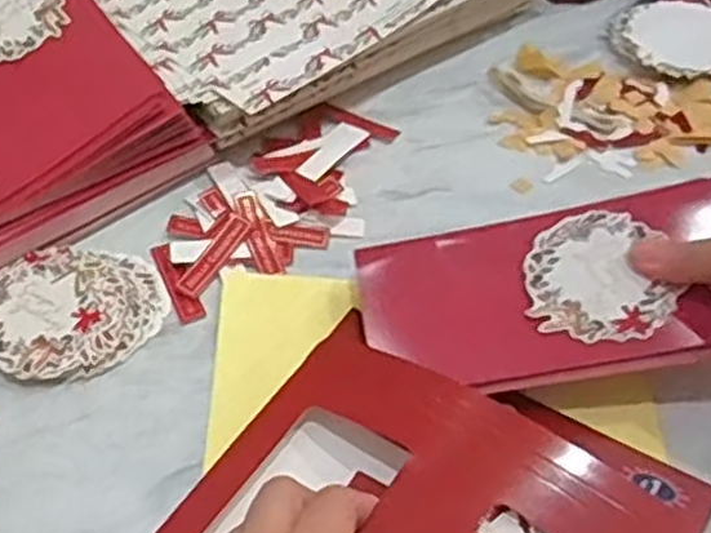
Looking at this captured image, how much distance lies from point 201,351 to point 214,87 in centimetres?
16.1

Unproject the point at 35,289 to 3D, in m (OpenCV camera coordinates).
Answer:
(-0.175, 0.012, 0.463)

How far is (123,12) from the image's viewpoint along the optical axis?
56.7cm

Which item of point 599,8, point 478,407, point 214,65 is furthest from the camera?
point 599,8

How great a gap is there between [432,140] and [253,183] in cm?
11.8

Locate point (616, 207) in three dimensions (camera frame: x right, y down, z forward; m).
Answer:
(0.126, -0.028, 0.458)

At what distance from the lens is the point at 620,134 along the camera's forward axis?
56.7 cm

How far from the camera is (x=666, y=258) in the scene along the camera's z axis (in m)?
0.430

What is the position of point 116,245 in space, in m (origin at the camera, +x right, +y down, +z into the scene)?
(-0.140, -0.012, 0.503)

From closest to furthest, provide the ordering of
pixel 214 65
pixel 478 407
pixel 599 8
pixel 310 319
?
pixel 478 407
pixel 310 319
pixel 214 65
pixel 599 8

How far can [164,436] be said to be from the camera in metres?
0.423

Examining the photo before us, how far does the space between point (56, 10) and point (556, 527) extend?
397mm

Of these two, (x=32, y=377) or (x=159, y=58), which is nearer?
(x=32, y=377)

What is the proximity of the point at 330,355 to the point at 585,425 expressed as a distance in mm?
124

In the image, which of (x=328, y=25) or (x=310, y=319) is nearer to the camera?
(x=310, y=319)

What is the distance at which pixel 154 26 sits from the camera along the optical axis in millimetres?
556

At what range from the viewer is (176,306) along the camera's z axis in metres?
0.475

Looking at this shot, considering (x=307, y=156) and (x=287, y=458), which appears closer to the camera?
(x=287, y=458)

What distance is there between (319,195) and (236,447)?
165 millimetres

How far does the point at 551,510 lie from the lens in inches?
15.09

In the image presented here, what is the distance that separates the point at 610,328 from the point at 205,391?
196mm

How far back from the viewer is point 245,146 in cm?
54.5

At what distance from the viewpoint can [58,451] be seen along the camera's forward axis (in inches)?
16.35
